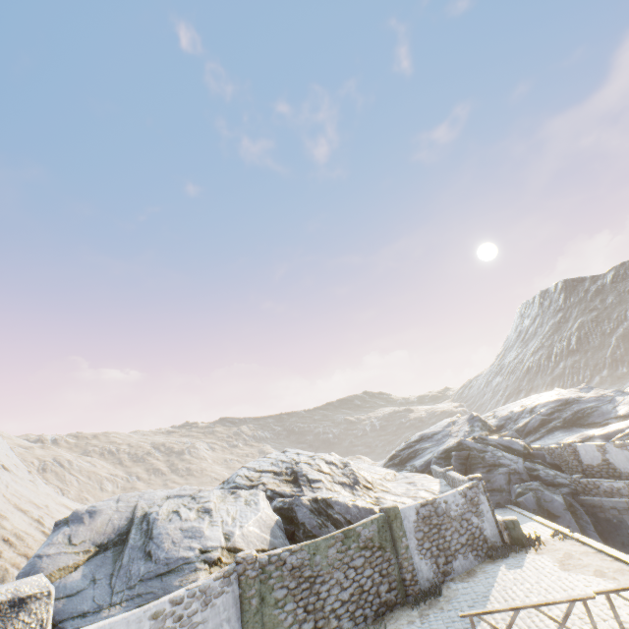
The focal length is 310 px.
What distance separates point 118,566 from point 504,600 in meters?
13.6

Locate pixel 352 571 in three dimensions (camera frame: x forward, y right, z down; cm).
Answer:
(1188, 143, 970)

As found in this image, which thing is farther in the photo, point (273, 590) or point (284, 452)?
point (284, 452)

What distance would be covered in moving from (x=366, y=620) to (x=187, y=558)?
6803 millimetres

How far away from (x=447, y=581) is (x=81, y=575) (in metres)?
14.1

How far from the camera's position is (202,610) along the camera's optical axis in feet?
31.1

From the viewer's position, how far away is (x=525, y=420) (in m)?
32.4

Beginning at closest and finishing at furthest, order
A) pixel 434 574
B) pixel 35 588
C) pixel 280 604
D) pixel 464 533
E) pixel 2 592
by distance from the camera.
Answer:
1. pixel 2 592
2. pixel 35 588
3. pixel 280 604
4. pixel 434 574
5. pixel 464 533

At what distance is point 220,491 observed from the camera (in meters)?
16.6

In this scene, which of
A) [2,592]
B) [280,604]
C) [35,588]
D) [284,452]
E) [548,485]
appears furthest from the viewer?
[284,452]

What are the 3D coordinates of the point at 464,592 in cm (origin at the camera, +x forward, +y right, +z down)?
(1209, 576, 1067)

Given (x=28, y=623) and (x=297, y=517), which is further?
(x=297, y=517)

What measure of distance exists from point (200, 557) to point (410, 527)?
28.0 ft

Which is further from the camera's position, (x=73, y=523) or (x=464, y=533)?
(x=464, y=533)

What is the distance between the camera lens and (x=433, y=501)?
577 inches

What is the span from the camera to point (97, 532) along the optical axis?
1316 cm

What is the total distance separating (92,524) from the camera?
13.5 metres

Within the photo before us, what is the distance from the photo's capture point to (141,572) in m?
10.7

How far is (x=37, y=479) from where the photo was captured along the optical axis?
5650cm

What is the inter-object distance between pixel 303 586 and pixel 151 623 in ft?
15.8

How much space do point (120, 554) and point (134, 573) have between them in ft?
5.77

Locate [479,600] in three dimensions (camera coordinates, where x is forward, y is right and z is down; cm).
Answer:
(1134, 594, 1030)

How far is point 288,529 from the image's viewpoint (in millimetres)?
14867
